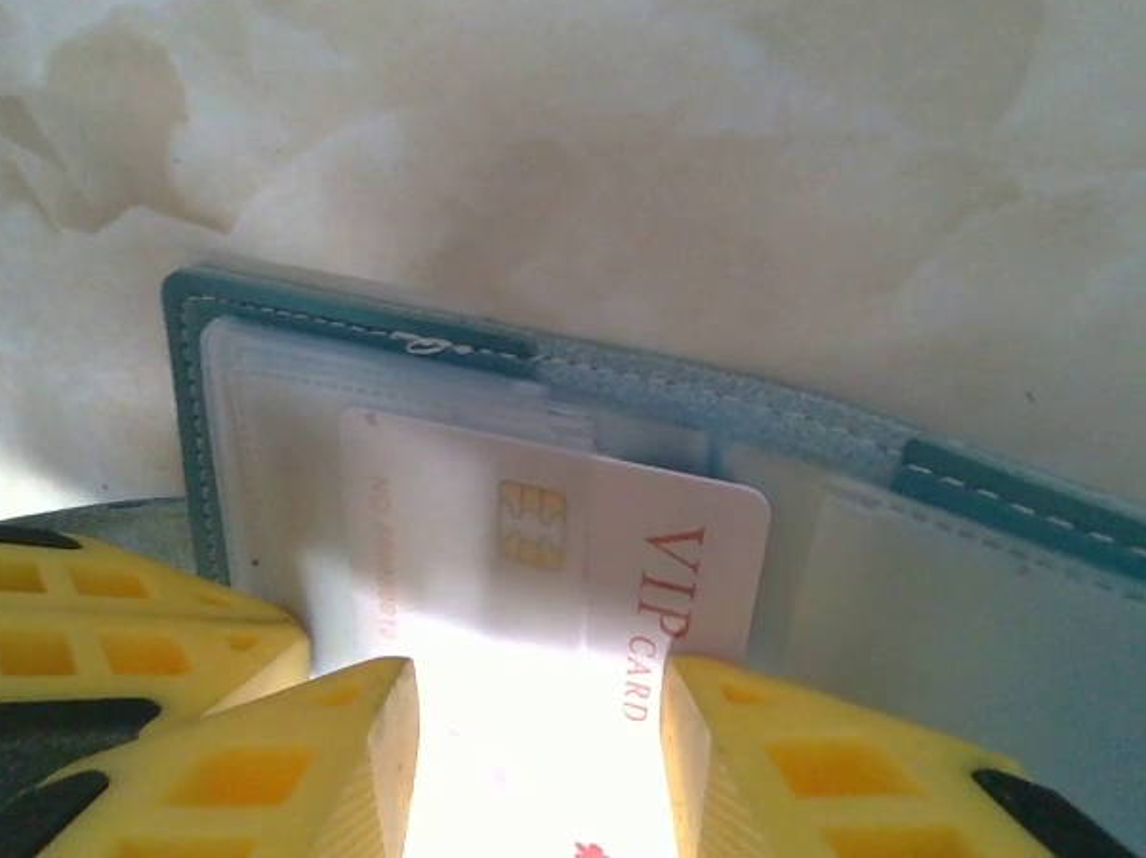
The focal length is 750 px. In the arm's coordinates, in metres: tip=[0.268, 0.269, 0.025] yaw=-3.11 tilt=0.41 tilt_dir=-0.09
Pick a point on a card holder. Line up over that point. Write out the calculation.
Card holder: pixel (952, 590)
Spot straight below the gripper: (558, 662)
Error right in the image ≈ 0.043 m
Error up in the image ≈ 0.020 m
Image right, in the arm's axes = (cos(yaw), sin(yaw)) = (cos(-3.11), sin(-3.11)) = (-1.000, -0.032)
Image up, in the arm's axes = (-sin(yaw), cos(yaw)) = (0.032, -1.000)
Move = error right · image right + error up · image up = 0.043 · (-1.000, -0.032) + 0.020 · (0.032, -1.000) = (-0.042, -0.021) m
Goal = tip + move = (0.268, 0.269) + (-0.042, -0.021) = (0.226, 0.248) m
Length of the move = √((-0.042)² + (-0.021)²) = 0.047 m
Lined up to begin with (within 0.02 m)? 0.047 ≥ 0.02, so no
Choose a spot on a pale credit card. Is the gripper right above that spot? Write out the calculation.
Pale credit card: pixel (538, 572)
Spot straight below the gripper: (558, 662)
Error right in the image ≈ -0.004 m
Error up in the image ≈ 0.013 m
Image right, in the arm's axes = (cos(yaw), sin(yaw)) = (cos(-3.11), sin(-3.11)) = (-1.000, -0.032)
Image up, in the arm's axes = (-sin(yaw), cos(yaw)) = (0.032, -1.000)
Move = error right · image right + error up · image up = -0.004 · (-1.000, -0.032) + 0.013 · (0.032, -1.000) = (0.004, -0.013) m
Goal = tip + move = (0.268, 0.269) + (0.004, -0.013) = (0.272, 0.256) m
Length of the move = √(0.004² + (-0.013)²) = 0.014 m
Lined up (within 0.02 m)? 0.014 < 0.02, so yes
